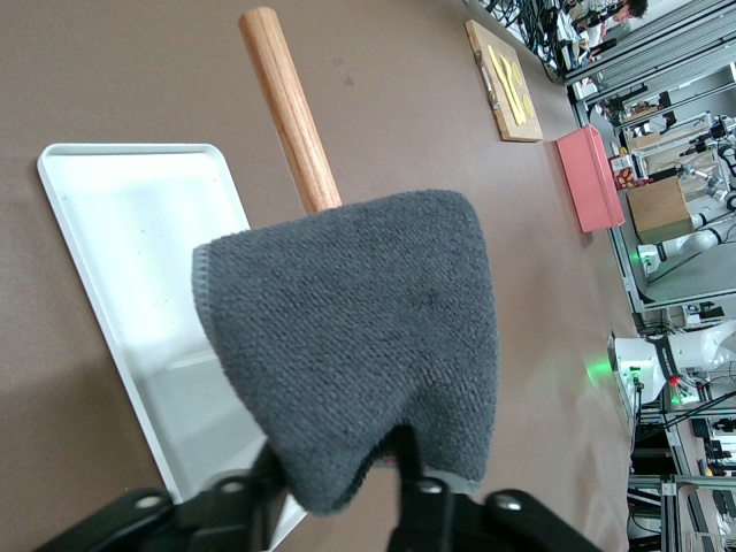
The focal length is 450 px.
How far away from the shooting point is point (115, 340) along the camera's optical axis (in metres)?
0.218

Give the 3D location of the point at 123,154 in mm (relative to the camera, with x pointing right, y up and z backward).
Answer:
(-137, 70, -244)

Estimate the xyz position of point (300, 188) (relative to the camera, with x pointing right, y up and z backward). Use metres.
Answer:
(-0.027, 0.035, -0.169)

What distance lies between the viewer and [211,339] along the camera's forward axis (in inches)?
4.74

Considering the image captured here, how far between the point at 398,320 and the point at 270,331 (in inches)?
1.44

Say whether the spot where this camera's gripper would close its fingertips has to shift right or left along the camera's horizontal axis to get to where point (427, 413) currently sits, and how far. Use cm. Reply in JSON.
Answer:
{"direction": "right", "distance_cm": 2.7}

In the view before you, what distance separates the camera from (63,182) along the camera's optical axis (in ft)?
0.704

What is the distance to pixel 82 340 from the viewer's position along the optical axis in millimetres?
207

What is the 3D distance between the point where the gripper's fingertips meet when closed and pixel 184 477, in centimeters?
11.6

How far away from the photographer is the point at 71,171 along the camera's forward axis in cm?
21.9

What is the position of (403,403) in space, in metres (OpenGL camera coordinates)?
(0.009, -0.036, -0.131)

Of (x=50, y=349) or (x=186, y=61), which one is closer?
(x=50, y=349)

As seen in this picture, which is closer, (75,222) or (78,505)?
(78,505)

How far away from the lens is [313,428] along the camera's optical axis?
0.402ft

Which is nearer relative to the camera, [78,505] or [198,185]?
[78,505]

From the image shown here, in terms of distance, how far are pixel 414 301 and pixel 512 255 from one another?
67.3 cm

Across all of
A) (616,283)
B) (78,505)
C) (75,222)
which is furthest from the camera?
(616,283)

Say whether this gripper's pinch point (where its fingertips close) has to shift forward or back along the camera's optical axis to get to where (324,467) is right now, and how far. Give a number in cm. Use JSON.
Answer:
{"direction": "back", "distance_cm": 4.0}

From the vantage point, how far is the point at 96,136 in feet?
0.770

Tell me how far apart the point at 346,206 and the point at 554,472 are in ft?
2.306

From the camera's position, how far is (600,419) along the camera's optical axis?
1019mm

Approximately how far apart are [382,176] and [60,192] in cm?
31.1

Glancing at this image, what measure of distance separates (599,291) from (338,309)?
148.5 centimetres

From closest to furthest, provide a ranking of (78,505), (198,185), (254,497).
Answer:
1. (254,497)
2. (78,505)
3. (198,185)

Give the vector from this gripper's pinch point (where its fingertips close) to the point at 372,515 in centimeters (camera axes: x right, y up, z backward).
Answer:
(1.1, -11.7, -17.3)

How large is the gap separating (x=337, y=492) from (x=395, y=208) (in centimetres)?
8.4

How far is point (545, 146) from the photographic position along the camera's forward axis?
4.092ft
